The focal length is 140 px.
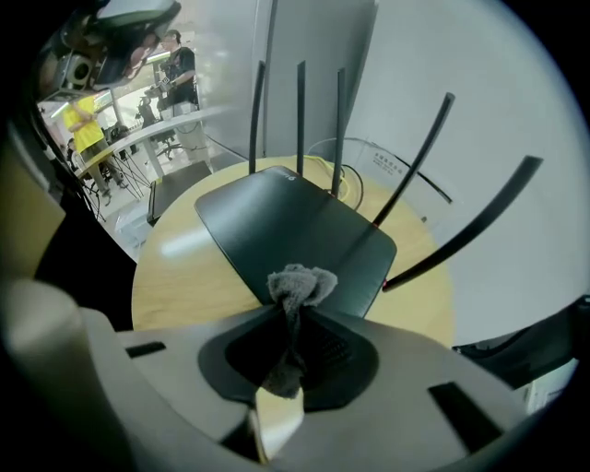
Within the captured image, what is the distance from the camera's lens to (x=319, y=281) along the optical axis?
0.107m

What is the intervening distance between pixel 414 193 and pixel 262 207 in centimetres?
40.0

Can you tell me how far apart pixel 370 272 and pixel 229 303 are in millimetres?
165

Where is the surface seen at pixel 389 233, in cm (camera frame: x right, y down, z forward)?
(18.8, 0.0, 24.4)

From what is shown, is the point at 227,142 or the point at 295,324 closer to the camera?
the point at 295,324

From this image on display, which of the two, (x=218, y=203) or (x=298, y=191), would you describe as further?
(x=298, y=191)

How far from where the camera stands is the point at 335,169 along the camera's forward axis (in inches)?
7.83

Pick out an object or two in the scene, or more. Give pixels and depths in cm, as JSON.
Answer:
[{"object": "router", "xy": [277, 225], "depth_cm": 16.4}, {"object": "cloth", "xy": [301, 281], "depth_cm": 10.3}, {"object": "round worktop", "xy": [179, 273], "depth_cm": 15.3}]

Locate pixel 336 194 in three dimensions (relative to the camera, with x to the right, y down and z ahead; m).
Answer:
(0.070, -0.065, 0.223)

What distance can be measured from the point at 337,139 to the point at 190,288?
0.282 meters

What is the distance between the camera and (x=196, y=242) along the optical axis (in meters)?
0.184

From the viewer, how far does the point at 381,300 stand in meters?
0.163

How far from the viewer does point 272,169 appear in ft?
0.789

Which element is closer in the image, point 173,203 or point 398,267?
point 398,267

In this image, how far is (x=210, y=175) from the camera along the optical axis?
0.290 metres

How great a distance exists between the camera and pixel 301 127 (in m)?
0.195

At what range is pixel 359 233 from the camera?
171 millimetres

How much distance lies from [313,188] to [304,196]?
0.029 meters
